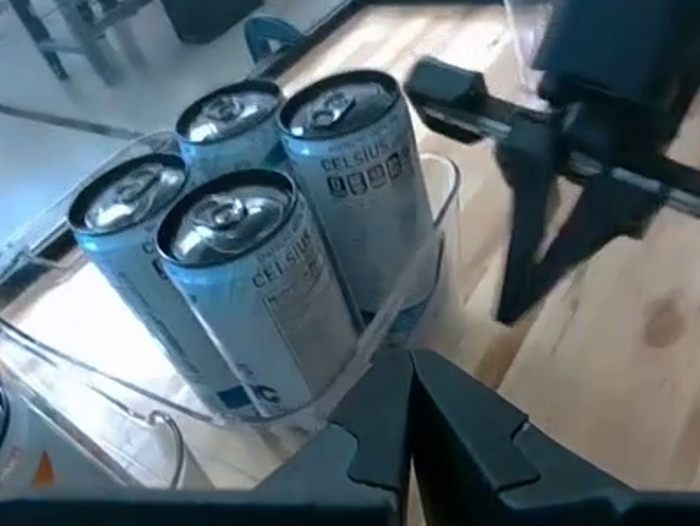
Operator: how far is pixel (231, 30) from pixel (584, 251) in real life
Give it in cm.
Robot: 369.2 centimeters
Operator: how far is pixel (263, 30) from pixel (37, 168) in real life
Give it in cm.
Robot: 260.8 centimeters
Operator: how far is pixel (644, 182) from pixel (538, 495) in real life
Give it in cm.
Robot: 21.1 centimeters
Operator: Seen from the camera, which is farther off, pixel (18, 6) or pixel (584, 251)?
Robot: Pixel (18, 6)
Operator: Along the camera's viewing axis, how much farther is pixel (263, 30) than pixel (538, 495) in cm?
Robot: 66.3 centimeters
